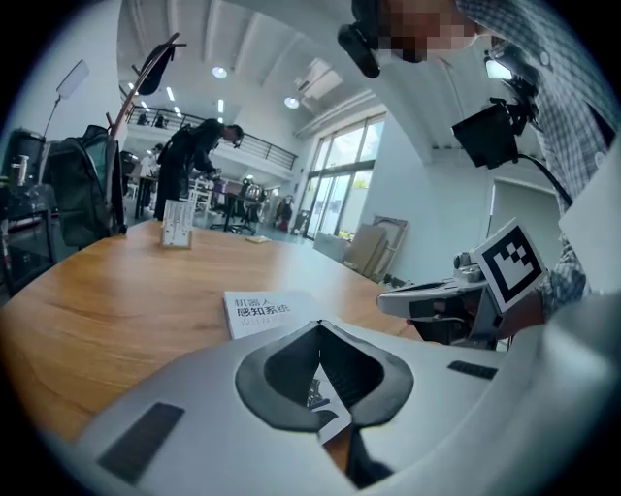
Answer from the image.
Q: Can you estimate how far the surface at [411, 163] is from the book at [264, 313], in cm? Just the number.
A: 346
Q: Tell me the distance between the camera and the surface at [309, 308]. In cm, please. Just the number.
A: 29
Q: Camera distance of the book at [264, 313], in cm? Just the number.
A: 23
Q: How far is the surface at [429, 174] from me, looking through this camera, in cm? Just the number.
A: 214
Q: From the camera, how far is the surface at [327, 226], in cm? Just the number.
A: 436
Q: Camera distance of the surface at [411, 163], in cm? Just the number.
A: 240
